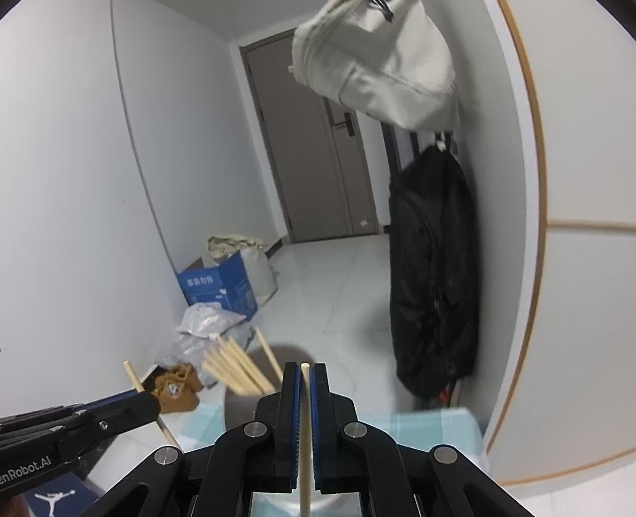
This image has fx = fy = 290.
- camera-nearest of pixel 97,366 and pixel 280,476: pixel 280,476
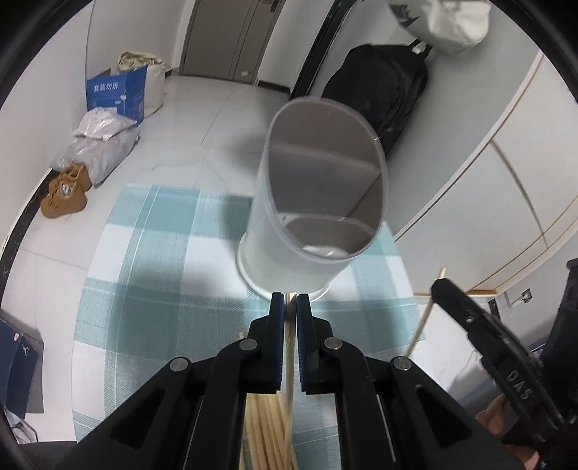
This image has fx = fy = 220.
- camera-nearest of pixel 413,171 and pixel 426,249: pixel 413,171
